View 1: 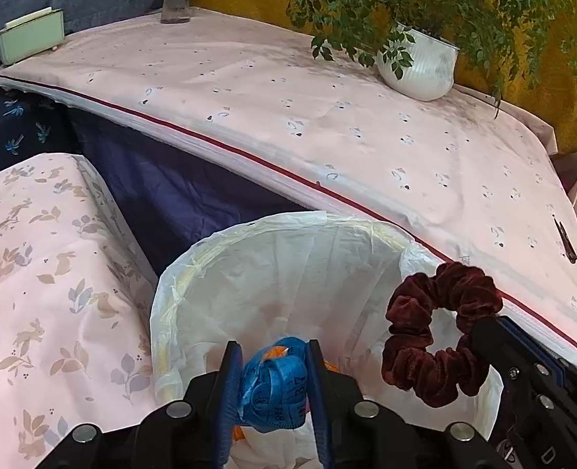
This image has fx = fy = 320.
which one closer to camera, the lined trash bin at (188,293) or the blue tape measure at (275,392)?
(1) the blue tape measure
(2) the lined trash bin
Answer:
(1)
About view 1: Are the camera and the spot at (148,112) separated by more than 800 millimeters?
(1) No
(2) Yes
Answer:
(1)
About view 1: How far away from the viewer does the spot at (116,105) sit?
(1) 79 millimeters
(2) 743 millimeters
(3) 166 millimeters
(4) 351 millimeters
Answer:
(4)
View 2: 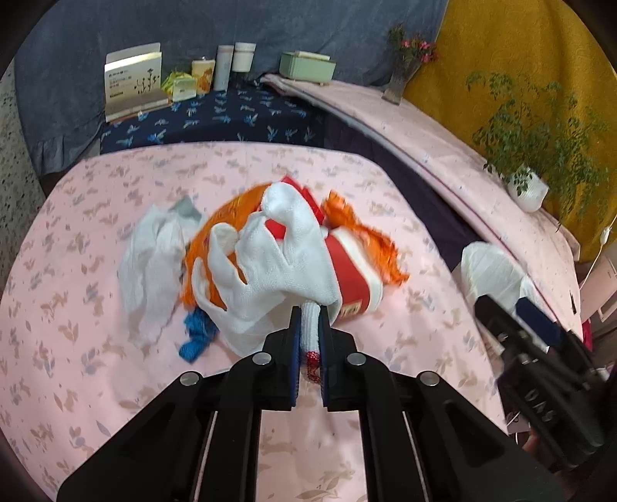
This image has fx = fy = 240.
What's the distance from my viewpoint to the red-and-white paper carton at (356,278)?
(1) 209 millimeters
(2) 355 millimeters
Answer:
(1)
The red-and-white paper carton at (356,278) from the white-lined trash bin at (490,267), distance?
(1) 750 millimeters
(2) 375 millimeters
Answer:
(2)
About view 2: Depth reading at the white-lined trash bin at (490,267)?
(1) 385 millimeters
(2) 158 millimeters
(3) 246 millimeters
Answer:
(1)
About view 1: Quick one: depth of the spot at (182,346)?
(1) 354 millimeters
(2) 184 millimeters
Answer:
(2)
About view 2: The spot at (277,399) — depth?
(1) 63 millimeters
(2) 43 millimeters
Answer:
(1)
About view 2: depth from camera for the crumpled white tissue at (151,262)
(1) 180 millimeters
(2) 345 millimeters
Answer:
(1)
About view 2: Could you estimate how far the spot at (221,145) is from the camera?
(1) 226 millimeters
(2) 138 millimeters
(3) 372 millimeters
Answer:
(3)
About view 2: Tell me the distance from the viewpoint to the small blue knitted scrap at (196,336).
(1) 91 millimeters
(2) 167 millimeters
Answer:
(2)
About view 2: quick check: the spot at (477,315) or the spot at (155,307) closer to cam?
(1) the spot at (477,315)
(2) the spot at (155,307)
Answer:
(1)
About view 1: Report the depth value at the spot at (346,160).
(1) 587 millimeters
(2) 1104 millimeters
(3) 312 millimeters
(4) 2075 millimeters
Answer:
(3)
